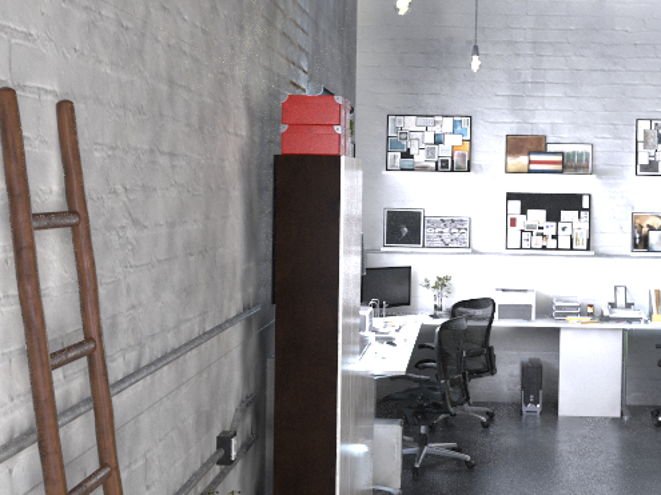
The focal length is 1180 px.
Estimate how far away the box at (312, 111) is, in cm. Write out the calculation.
Edges: (281, 109), (351, 110)
Actual size ≈ 30.9 cm
Apparent size = √((351 − 281)² + (110 − 109)²) = 70 px
Depth = focal length × actual size / apparent size = 1180 × 30.9 / 70 = 520.9 cm
